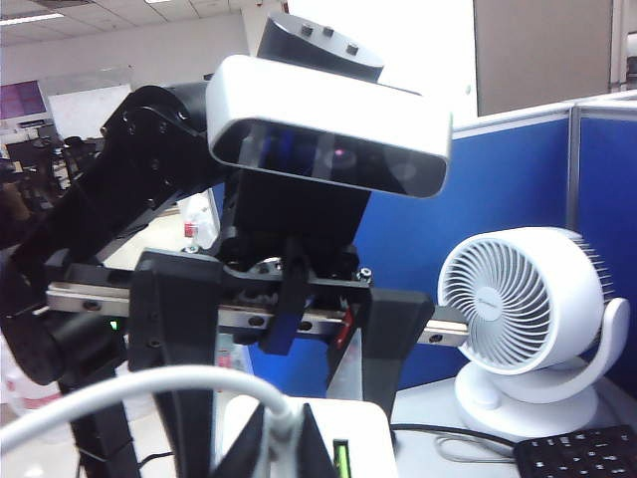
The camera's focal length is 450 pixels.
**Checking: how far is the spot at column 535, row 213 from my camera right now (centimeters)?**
68.0 centimeters

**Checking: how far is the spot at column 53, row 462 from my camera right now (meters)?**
0.641 meters

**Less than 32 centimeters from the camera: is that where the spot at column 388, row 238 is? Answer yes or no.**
no

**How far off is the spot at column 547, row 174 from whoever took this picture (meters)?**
0.664 meters

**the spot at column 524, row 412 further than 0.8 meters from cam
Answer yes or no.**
no

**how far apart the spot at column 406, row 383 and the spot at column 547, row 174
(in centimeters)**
37.5 centimeters

